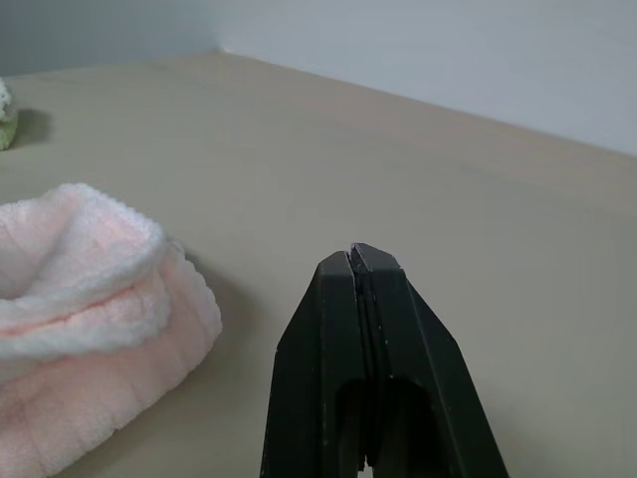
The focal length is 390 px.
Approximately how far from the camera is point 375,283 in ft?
0.240

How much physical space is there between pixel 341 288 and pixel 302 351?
0.048 ft

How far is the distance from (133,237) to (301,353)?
13.0cm

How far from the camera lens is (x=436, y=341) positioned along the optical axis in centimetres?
6.5

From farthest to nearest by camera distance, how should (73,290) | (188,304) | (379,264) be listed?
(188,304) → (73,290) → (379,264)

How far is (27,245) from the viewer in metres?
0.191

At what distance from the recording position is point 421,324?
6.7 centimetres

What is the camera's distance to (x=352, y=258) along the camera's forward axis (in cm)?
8.8

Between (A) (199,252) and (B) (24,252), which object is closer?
(B) (24,252)

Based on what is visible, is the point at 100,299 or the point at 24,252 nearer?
the point at 100,299

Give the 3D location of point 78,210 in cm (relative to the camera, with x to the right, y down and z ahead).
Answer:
(-11.7, -1.3, 19.3)

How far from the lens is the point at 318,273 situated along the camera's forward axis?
7.8cm

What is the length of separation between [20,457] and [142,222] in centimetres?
9.4

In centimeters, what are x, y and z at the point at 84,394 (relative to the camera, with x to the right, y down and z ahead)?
(-7.8, 5.4, 13.2)

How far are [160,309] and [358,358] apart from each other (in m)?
0.105

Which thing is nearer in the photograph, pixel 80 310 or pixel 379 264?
pixel 379 264

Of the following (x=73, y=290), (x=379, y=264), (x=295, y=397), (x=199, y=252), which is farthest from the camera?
(x=199, y=252)

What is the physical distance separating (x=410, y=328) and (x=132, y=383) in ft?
0.387

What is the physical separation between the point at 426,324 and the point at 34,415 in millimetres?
131

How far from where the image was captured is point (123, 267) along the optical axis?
0.437 ft

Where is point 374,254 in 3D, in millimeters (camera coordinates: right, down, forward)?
(13, 4, 87)

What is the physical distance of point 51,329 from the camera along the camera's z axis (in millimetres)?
118

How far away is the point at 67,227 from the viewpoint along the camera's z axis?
7.59 inches
